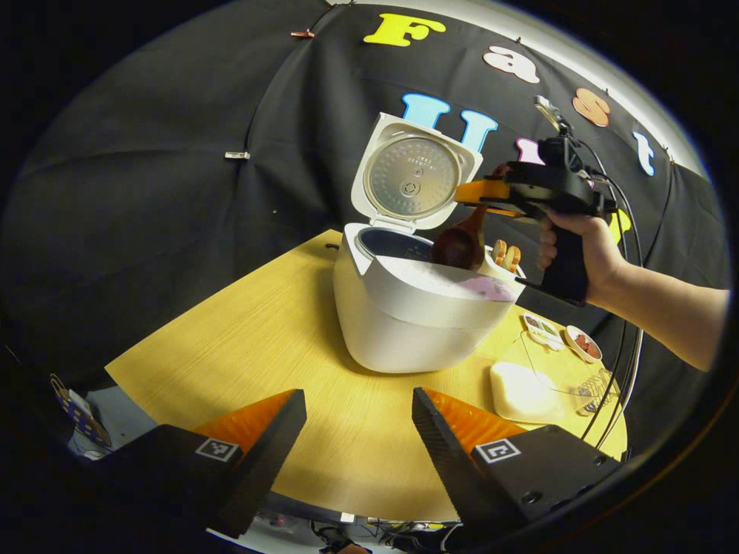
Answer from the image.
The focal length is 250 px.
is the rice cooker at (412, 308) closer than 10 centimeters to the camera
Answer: No
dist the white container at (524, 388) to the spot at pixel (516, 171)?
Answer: About 39.4 centimeters
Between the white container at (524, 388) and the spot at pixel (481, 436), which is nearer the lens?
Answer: The spot at pixel (481, 436)
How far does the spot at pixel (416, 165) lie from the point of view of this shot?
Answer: About 44.2 centimeters
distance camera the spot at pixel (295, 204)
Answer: About 80.6 centimeters
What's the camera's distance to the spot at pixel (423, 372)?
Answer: About 37.0 centimeters
